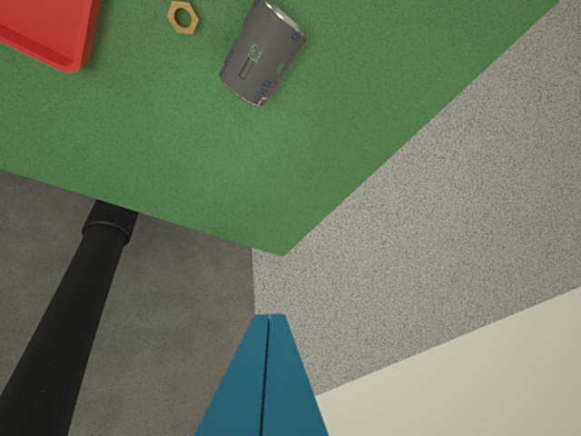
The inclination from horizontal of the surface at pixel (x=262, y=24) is 37°.
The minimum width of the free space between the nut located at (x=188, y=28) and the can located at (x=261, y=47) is 47 mm.
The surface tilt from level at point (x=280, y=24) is 10°.
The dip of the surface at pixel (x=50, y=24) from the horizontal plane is 0°.
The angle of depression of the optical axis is 42°.
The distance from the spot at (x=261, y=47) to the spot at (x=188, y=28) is 104 mm.
